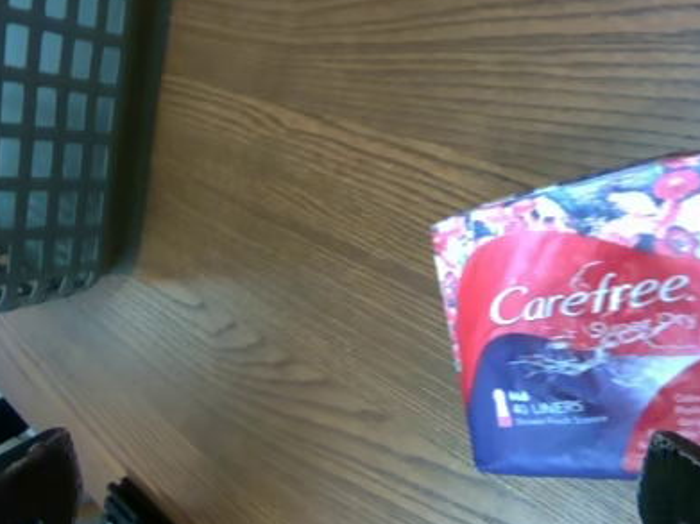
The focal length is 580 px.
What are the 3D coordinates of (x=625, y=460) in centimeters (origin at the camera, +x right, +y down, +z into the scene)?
(10.5, 7.6, 22.1)

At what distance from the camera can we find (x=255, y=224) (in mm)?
420

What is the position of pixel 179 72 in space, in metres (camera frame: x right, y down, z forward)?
(-0.136, -0.152, 0.463)

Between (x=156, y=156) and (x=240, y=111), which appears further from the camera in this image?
(x=156, y=156)

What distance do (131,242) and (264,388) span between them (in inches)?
7.26

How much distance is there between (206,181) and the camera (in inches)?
17.76

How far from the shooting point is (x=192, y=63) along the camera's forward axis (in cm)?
45.3

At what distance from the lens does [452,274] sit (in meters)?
0.264

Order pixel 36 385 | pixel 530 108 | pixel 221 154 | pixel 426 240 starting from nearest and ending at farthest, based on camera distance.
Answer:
pixel 530 108
pixel 426 240
pixel 221 154
pixel 36 385

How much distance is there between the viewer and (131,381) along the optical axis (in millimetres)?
534

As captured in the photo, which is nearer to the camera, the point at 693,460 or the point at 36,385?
the point at 693,460

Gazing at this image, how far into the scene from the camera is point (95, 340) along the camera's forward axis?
0.568 m

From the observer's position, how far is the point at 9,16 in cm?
36.5

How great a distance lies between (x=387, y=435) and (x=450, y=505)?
0.054 meters

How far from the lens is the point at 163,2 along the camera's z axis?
45.8cm

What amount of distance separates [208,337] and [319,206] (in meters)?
0.155

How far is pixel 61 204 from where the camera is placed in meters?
0.432

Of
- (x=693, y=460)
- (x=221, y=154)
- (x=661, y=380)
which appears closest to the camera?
(x=693, y=460)

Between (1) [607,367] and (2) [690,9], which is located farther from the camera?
(2) [690,9]

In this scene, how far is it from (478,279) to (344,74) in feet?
0.577

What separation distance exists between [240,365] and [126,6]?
283 millimetres

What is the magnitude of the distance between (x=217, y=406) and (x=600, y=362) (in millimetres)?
321

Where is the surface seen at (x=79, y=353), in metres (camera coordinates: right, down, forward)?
(-0.273, 0.092, 0.590)
